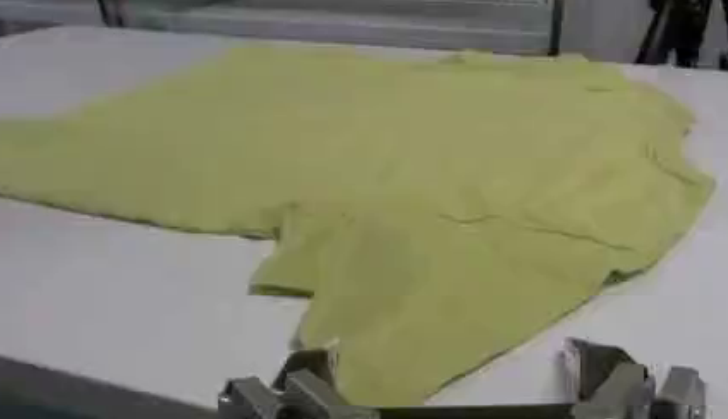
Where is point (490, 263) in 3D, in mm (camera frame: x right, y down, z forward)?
(64, 27, 282)

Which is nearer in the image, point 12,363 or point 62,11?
point 12,363

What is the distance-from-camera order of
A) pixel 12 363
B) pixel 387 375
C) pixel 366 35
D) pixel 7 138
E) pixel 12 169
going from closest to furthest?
pixel 387 375 < pixel 12 363 < pixel 12 169 < pixel 7 138 < pixel 366 35

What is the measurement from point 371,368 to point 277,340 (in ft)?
0.157

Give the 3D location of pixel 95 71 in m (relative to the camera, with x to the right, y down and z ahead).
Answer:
(-0.296, -0.153, 0.688)

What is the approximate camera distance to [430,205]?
0.349m

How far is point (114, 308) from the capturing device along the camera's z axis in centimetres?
27.9

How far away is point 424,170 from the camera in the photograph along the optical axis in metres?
0.396

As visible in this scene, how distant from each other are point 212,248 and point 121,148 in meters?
0.180

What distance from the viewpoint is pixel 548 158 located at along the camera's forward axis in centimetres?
39.9

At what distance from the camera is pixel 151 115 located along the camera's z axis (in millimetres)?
529

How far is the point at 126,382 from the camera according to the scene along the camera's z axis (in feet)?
0.765

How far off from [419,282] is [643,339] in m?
0.104

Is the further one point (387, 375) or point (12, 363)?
point (12, 363)

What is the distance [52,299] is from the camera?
288mm

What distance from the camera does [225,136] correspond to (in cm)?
47.6

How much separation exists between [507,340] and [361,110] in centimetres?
32.9

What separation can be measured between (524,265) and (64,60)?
26.30 inches

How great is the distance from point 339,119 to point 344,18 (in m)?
0.847

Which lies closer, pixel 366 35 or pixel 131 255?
pixel 131 255

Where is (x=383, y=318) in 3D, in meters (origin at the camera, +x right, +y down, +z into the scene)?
(0.009, 0.048, 0.249)

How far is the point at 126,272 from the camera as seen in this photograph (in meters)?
0.306

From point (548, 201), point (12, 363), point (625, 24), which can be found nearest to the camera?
point (12, 363)
